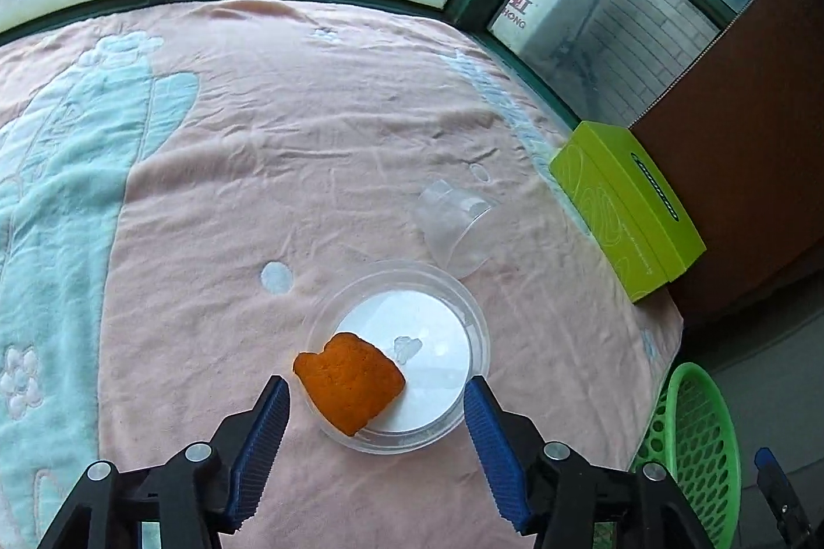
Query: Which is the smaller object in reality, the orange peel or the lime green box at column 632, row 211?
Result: orange peel
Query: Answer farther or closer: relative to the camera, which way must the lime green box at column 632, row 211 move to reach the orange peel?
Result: closer
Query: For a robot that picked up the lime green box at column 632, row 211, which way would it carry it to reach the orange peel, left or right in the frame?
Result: left
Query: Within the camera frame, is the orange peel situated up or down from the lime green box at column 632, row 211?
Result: down
